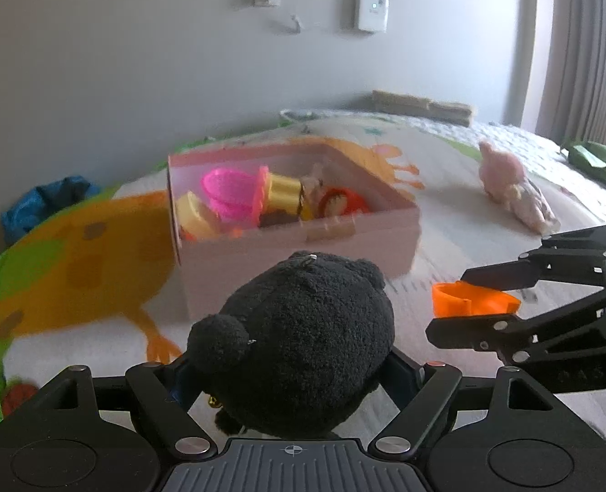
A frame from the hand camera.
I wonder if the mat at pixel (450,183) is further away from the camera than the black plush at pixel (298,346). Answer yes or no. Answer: yes
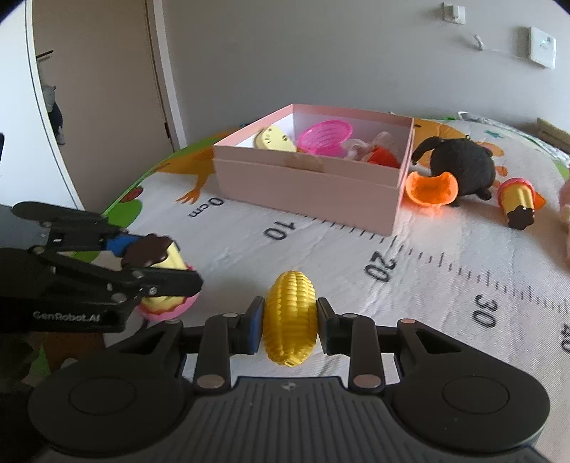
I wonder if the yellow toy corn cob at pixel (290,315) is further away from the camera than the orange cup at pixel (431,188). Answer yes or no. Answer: no
